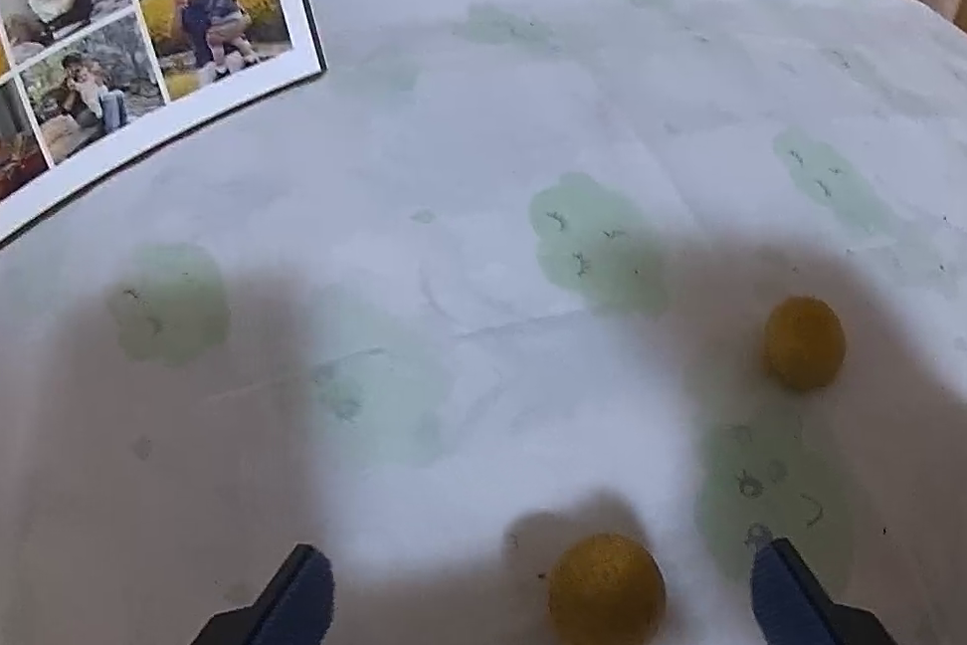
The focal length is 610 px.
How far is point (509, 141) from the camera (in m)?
0.236
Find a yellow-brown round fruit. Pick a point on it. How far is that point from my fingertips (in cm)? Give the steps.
Where the fingertips would meet: at (540, 542), depth ≈ 13.1 cm
Yellow-brown round fruit: at (606, 593), depth ≈ 11.8 cm
Forward = object depth − fingertip depth = 11.8 − 13.1 = -1.3 cm
Right of the fingertips ≈ 1.3 cm
Down from the fingertips ≈ 0.8 cm
Total distance = √(forward² + right² + down²) = √((-1.3)² + 1.3² + 0.8²) = 2.0 cm
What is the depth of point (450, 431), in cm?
16.1
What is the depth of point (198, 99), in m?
0.235
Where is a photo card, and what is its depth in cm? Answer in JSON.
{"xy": [52, 104], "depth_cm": 18.8}
